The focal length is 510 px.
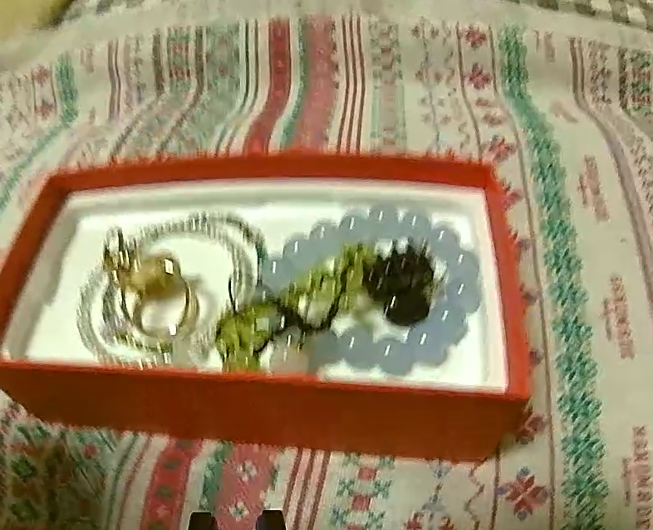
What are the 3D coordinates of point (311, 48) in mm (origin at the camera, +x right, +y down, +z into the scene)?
(-4, -146, 321)

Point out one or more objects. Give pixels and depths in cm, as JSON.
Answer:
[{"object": "box", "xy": [249, 410], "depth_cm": 14.6}]

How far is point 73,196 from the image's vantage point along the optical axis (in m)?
0.202

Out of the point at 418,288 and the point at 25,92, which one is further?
the point at 25,92

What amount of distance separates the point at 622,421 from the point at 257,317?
14.3 centimetres

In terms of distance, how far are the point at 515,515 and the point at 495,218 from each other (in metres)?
0.100

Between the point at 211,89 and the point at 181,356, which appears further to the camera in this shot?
the point at 211,89

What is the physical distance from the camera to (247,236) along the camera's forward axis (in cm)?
18.6

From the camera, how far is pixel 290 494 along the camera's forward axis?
6.32 inches

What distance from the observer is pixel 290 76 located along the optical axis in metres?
0.324

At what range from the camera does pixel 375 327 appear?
0.525ft

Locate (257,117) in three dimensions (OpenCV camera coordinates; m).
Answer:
(-0.038, -0.089, 0.295)

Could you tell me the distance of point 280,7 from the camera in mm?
321

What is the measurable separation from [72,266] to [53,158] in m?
0.138

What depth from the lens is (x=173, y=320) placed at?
6.61 inches

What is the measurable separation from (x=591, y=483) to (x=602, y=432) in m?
0.022

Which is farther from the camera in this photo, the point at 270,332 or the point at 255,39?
the point at 255,39

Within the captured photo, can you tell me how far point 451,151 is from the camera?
10.06 inches
